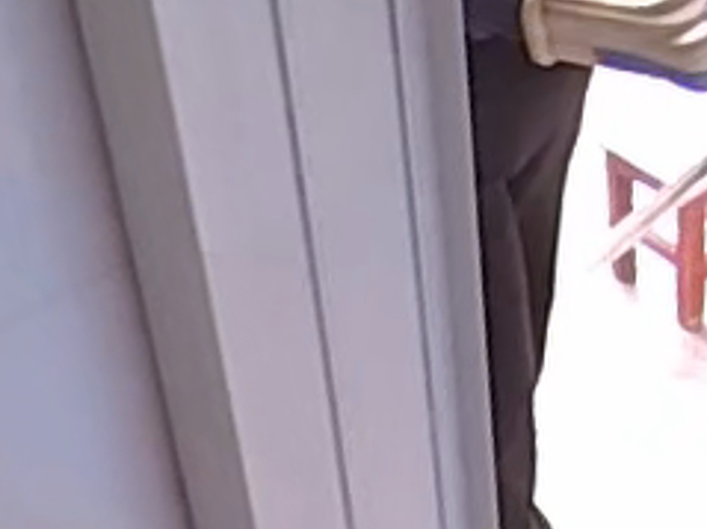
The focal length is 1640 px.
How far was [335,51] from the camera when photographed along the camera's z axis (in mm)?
396

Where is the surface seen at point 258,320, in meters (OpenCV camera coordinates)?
(-0.023, 0.014, 0.410)

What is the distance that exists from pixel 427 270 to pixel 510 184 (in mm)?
861

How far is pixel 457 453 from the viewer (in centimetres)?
49.8

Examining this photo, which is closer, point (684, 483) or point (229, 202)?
point (229, 202)

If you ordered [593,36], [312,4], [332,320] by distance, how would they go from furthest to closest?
[332,320]
[312,4]
[593,36]

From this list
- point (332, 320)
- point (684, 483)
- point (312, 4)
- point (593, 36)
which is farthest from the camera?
point (684, 483)

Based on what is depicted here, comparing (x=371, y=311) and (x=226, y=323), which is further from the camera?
(x=371, y=311)

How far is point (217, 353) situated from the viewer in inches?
15.81

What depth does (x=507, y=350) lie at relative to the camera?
1386mm

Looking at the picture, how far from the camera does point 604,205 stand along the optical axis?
7.489ft

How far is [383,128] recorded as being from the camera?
0.418 meters

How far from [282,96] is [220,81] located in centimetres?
2.3

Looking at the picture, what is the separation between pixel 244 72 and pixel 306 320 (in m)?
0.080

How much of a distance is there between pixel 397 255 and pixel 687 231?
71.34 inches

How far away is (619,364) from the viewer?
2071 mm

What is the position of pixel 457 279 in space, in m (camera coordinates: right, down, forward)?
(0.029, 0.004, 0.461)

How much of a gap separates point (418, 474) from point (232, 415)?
102 mm

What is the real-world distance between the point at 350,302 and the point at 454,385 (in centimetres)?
5.9

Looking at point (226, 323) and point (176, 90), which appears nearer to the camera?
point (176, 90)

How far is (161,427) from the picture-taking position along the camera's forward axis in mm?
457

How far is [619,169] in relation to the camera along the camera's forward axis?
7.640 feet

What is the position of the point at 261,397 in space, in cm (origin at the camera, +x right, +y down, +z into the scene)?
(-2.3, 3.3, 42.2)
